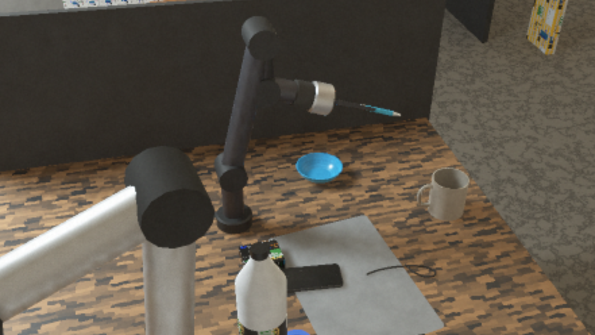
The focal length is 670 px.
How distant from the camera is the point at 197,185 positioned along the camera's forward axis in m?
0.902

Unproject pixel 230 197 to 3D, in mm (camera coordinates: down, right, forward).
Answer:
(71, -154, 1568)

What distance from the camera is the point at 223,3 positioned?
1.700 metres

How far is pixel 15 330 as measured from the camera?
1.377 m

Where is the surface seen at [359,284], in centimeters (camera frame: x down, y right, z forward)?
(25.9, 13.8, 147.2)

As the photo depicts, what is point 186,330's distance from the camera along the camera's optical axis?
1.052 metres

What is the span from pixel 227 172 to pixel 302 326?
1.248ft

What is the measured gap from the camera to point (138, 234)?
2.974ft

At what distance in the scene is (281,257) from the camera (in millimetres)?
1507

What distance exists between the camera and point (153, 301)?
3.303 ft

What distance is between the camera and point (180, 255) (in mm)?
958

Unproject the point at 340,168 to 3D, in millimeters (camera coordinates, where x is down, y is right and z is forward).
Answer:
(2, 115, 1783)

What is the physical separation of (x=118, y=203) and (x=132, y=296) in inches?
23.65

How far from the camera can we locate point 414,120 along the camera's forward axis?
2037 millimetres
